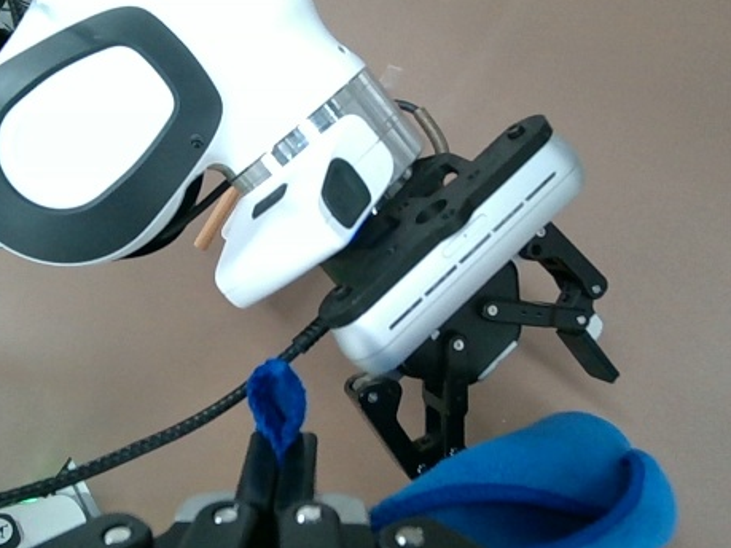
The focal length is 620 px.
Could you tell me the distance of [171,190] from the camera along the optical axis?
26.0cm

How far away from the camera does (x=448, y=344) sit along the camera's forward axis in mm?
308

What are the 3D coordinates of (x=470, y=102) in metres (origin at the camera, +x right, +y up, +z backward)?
(0.109, 0.178, -0.640)

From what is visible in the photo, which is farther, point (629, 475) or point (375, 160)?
point (375, 160)

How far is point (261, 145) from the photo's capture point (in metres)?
0.280

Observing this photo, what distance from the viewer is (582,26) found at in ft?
1.957

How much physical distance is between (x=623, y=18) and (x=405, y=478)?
476 millimetres

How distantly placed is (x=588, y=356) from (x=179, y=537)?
0.283 m

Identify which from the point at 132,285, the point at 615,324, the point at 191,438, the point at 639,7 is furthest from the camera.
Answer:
the point at 132,285

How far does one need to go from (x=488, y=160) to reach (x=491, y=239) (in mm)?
38

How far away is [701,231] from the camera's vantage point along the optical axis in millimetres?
507

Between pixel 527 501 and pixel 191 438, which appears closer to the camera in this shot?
pixel 527 501

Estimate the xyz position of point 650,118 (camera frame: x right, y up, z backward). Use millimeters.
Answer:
(248, 136, -546)

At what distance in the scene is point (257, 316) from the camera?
0.725 m

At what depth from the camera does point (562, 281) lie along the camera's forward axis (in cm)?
33.9

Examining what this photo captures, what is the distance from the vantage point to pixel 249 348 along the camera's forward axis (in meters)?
0.721

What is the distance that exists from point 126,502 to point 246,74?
66.8 cm

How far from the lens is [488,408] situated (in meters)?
0.561

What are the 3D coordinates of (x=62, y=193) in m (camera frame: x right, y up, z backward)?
(-0.127, 0.034, -0.250)

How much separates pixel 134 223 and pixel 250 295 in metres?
0.063

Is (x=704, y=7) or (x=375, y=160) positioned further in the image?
(x=704, y=7)

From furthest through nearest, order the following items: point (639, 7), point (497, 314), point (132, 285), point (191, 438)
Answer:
point (132, 285) > point (191, 438) > point (639, 7) > point (497, 314)

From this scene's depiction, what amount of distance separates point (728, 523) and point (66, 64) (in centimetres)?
50.6
